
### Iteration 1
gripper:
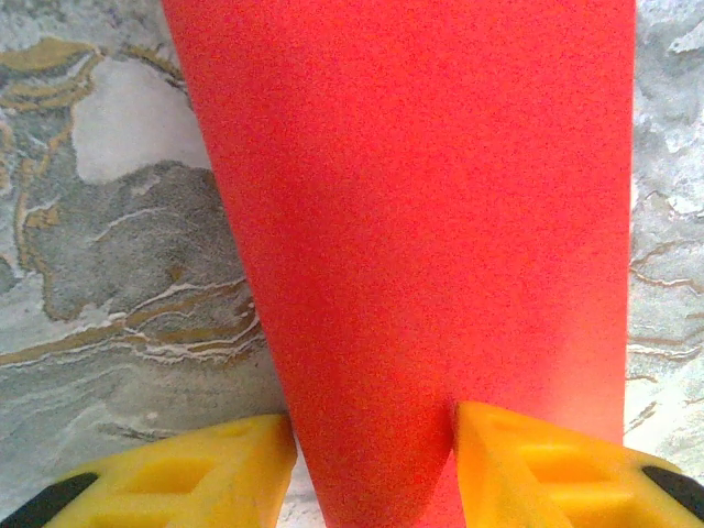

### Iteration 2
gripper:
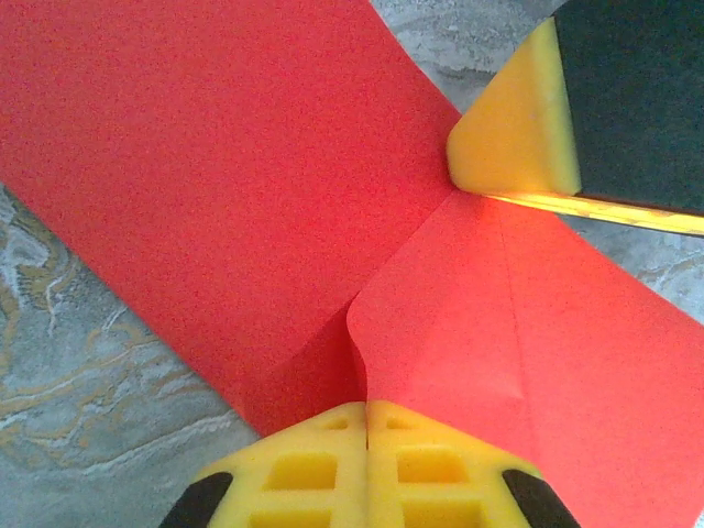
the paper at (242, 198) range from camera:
9.8 centimetres
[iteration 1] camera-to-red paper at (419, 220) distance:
8.2 centimetres

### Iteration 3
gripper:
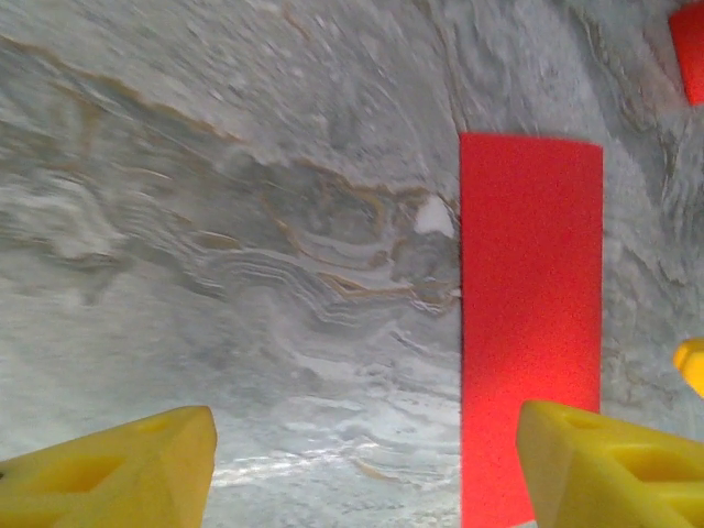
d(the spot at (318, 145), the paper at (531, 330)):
14.7 centimetres
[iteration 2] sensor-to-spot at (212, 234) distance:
9.4 centimetres

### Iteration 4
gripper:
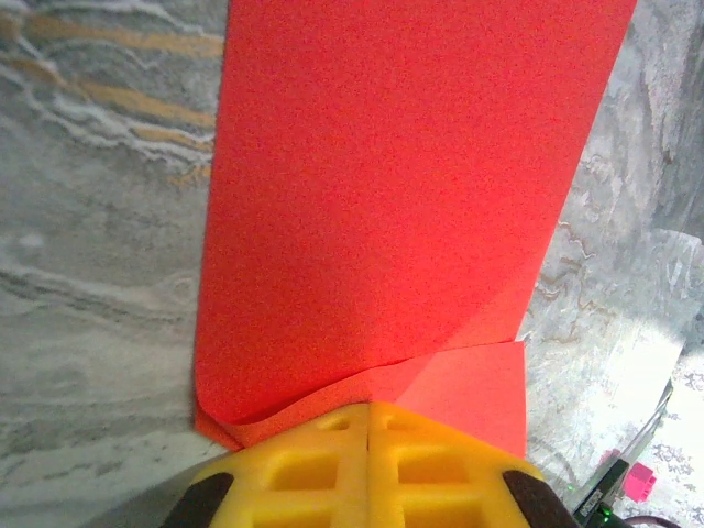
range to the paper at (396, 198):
7.7 centimetres

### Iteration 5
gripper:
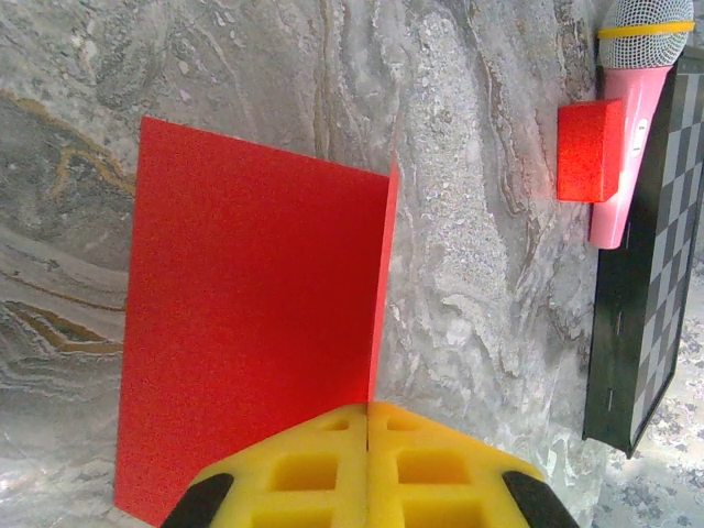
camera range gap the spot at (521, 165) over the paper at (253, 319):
14.3 centimetres

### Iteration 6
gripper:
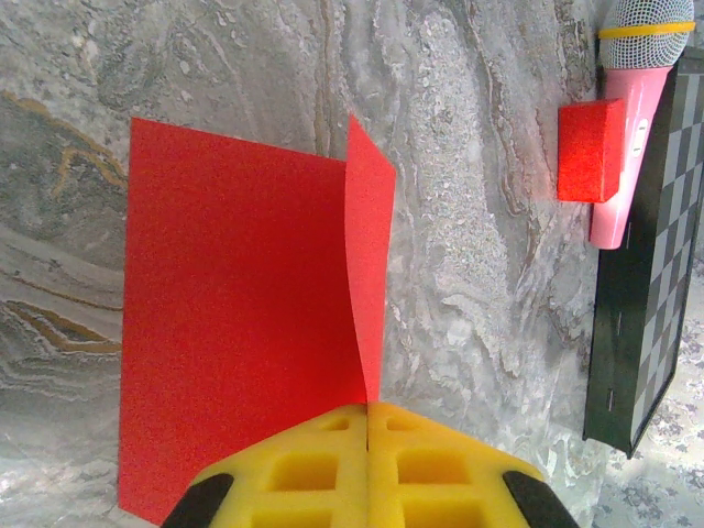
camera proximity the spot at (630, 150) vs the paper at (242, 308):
The paper at (242, 308)
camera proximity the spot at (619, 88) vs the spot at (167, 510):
The spot at (167, 510)
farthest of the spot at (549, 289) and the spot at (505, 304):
The spot at (549, 289)
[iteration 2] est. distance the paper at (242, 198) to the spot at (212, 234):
1.1 centimetres
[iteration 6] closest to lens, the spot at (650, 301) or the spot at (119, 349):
The spot at (119, 349)
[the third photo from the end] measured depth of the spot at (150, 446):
6.0 centimetres
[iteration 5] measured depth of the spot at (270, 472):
6.6 centimetres
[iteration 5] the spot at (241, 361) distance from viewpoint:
10.7 centimetres
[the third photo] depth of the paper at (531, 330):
22.6 centimetres
